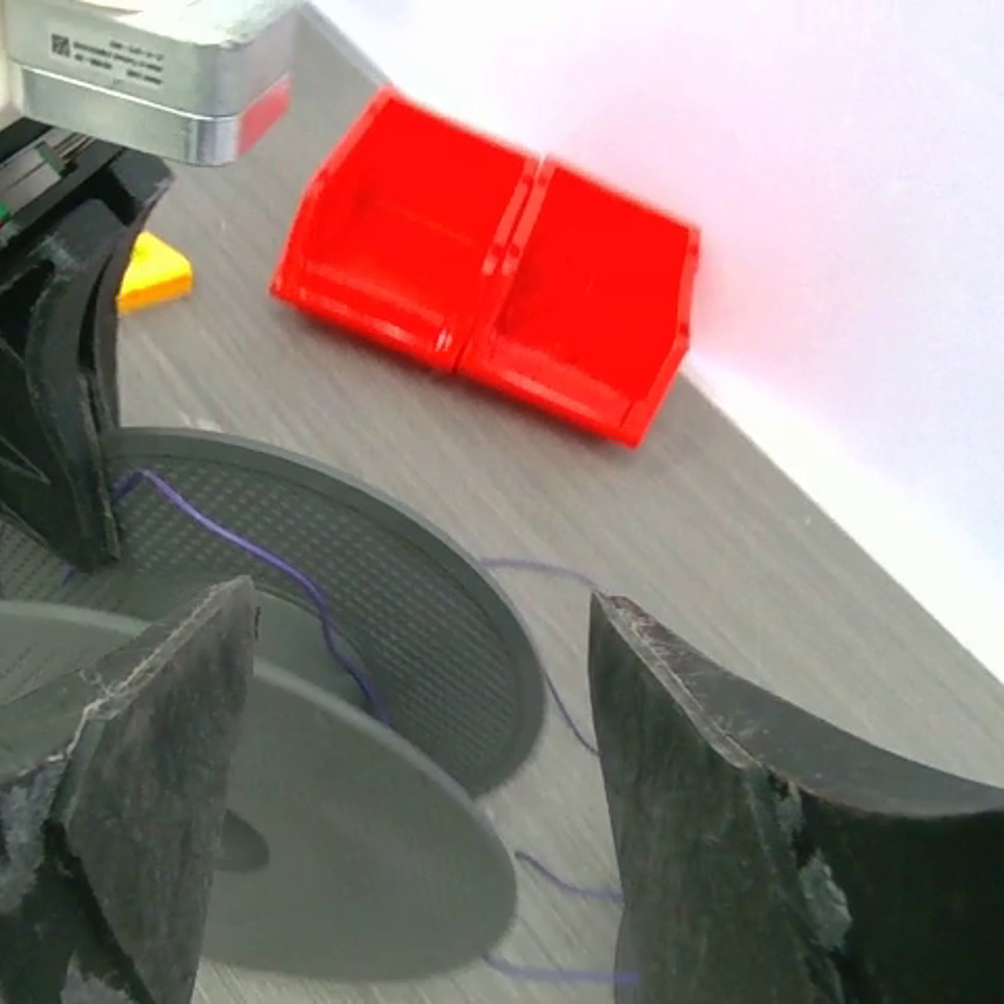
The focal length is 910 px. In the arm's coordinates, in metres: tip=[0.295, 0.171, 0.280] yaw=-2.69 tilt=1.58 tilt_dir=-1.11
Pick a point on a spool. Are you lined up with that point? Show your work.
Spool: pixel (383, 839)
Going straight down, the gripper lands at: (258, 922)
Offset right in the image ≈ 0.023 m
Offset up in the image ≈ 0.004 m
Image right, in the arm's axes = (cos(yaw), sin(yaw)) = (cos(-2.69), sin(-2.69)) = (-0.900, -0.436)
Image up, in the arm's axes = (-sin(yaw), cos(yaw)) = (0.436, -0.900)
Move = offset right · image right + offset up · image up = 0.023 · (-0.900, -0.436) + 0.004 · (0.436, -0.900) = (-0.019, -0.014) m
Goal = tip + move = (0.295, 0.171) + (-0.019, -0.014) = (0.276, 0.157) m
Distance to move = √((-0.019)² + (-0.014)²) = 0.024 m
Lined up (within 0.02 m)? 0.024 ≥ 0.02, so no
